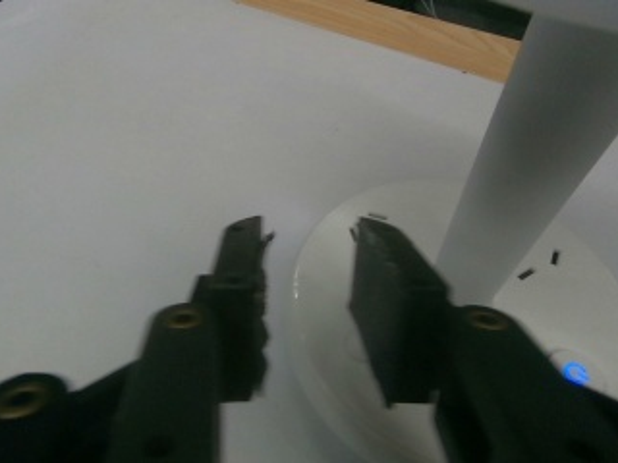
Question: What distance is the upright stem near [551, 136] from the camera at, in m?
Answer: 0.086 m

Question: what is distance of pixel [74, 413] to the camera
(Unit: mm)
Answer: 57 mm

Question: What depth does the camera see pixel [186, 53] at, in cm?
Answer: 30.3 cm

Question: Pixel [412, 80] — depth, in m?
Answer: 0.285 m

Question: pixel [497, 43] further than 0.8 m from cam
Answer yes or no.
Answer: no

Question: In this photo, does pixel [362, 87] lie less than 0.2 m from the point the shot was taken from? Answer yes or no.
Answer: no

